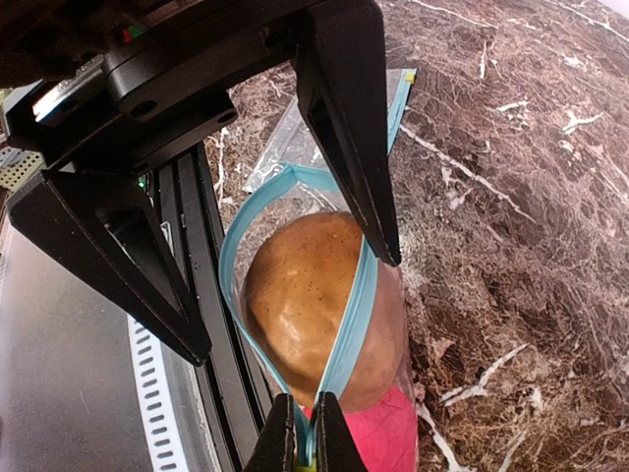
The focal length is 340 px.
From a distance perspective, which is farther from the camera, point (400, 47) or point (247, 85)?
point (247, 85)

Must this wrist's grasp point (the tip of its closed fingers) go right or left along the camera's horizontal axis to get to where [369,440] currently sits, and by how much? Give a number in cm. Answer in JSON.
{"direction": "right", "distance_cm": 2.4}

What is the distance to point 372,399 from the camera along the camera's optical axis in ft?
0.374

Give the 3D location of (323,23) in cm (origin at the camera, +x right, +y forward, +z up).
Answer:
(0.4, 6.9, 5.1)

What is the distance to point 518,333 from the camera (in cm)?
19.4

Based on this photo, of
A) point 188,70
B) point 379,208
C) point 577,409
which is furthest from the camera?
point 577,409

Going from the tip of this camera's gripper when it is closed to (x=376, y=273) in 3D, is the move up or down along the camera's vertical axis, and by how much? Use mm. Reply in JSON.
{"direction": "up", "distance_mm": 39}

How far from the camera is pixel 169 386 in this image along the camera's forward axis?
252 mm

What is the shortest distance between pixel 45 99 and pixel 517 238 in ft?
0.933

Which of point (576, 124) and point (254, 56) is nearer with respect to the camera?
point (254, 56)

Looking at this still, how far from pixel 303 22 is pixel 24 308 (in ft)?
1.773

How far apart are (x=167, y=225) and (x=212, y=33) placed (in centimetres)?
30.1

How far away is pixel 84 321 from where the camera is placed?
1.043ft

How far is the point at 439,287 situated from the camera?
22.8cm

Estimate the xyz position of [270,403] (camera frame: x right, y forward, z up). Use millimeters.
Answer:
(-25, 225, -121)

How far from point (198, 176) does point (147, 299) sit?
0.994 ft

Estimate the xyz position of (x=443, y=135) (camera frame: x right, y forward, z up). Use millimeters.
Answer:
(130, 289, 95)

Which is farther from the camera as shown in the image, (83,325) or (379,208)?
(83,325)

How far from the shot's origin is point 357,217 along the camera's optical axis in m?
0.106

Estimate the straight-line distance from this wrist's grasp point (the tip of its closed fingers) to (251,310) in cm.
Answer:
4.5

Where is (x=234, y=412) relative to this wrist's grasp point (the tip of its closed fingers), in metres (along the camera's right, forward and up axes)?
(-0.054, 0.136, -0.082)

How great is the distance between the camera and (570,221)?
21.3 centimetres

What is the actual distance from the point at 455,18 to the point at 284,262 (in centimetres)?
46.7

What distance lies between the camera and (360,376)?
0.107 metres

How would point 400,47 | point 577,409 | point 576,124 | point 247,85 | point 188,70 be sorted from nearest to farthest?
point 188,70, point 577,409, point 576,124, point 400,47, point 247,85

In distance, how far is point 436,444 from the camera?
178mm

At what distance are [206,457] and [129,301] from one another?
0.660 ft
